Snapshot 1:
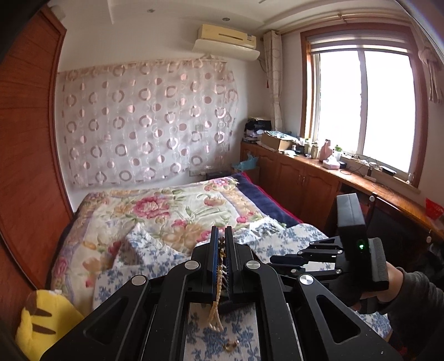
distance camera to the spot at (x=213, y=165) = 2.30m
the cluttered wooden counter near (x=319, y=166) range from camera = 1.36m
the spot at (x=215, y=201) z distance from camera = 1.24m
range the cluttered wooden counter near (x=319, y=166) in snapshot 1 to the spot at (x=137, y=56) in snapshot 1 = 2.30m
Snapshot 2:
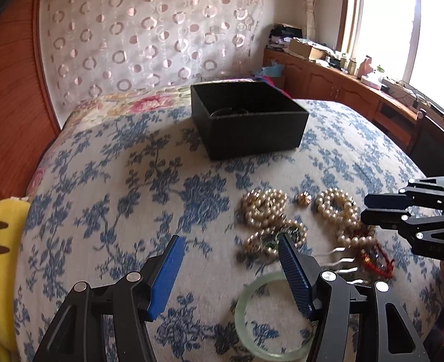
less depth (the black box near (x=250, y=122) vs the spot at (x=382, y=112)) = the black box near (x=250, y=122)
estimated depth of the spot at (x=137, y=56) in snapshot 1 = 1.35m
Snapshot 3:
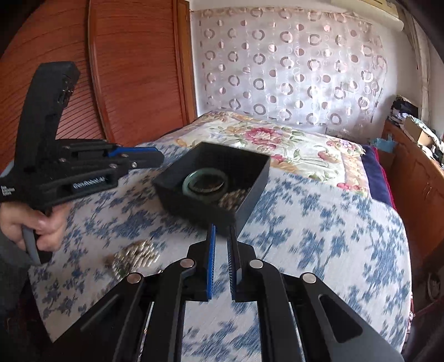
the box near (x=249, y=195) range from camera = 0.19m
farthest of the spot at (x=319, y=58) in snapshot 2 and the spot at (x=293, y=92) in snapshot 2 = the spot at (x=293, y=92) in snapshot 2
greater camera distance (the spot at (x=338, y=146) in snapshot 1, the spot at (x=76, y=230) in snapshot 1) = the spot at (x=338, y=146) in snapshot 1
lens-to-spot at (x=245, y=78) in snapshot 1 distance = 2.01m
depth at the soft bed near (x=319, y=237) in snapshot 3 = 0.20m
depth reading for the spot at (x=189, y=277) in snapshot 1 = 0.07m
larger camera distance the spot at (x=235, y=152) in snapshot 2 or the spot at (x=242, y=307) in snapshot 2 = the spot at (x=235, y=152) in snapshot 2
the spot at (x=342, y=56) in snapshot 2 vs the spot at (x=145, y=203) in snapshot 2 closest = the spot at (x=145, y=203) in snapshot 2
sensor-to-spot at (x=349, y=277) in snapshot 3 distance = 0.14m
